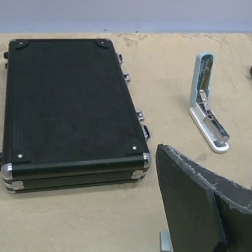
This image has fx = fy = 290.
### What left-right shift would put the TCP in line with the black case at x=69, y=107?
Left by 1 inch

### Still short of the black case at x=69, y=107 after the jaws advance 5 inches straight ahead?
Yes

